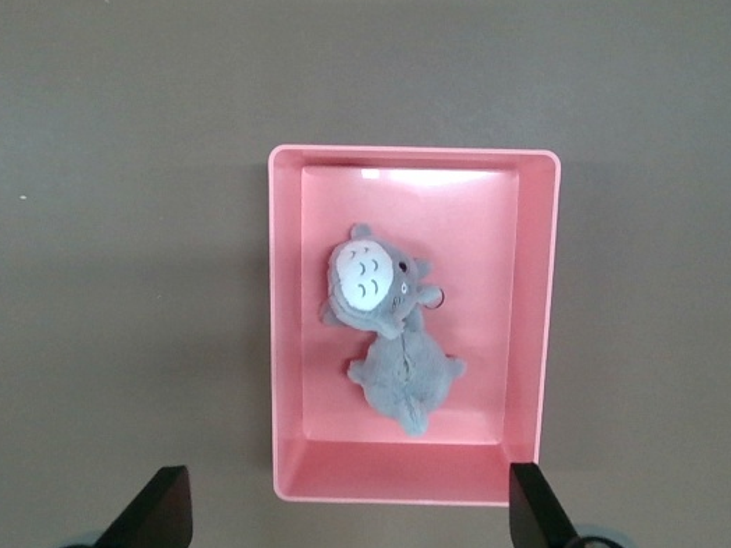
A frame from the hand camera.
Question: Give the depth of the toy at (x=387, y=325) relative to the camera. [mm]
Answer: Looks like 496 mm.

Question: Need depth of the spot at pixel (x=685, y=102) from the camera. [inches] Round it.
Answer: Somewhere near 20 in.

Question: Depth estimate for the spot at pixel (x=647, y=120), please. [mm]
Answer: Roughly 515 mm from the viewpoint.

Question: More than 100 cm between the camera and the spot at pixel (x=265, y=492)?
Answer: no

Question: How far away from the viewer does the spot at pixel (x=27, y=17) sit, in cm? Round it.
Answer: Looks like 53 cm.

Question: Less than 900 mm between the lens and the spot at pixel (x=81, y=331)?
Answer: yes

